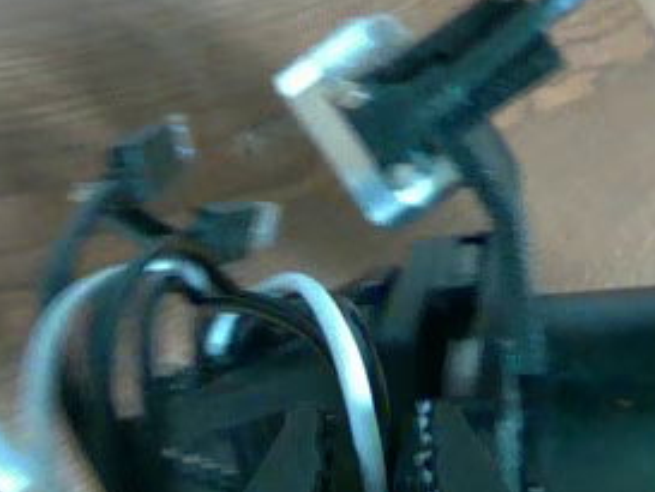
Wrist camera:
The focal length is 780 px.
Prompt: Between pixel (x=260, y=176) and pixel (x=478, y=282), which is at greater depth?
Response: pixel (x=260, y=176)

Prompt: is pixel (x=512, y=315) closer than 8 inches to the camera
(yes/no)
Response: yes

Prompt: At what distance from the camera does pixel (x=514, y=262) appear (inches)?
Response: 6.3 inches

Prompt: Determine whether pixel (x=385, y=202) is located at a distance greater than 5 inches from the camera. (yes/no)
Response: yes

